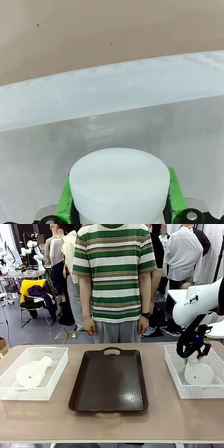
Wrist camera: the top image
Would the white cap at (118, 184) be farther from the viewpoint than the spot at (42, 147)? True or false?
false
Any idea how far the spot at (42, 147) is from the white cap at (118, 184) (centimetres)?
6.4 centimetres
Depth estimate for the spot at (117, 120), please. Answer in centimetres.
15.3 centimetres
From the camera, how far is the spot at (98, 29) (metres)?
0.130 metres
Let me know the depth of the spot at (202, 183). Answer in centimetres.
18.0 centimetres
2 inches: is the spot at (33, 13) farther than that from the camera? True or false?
true
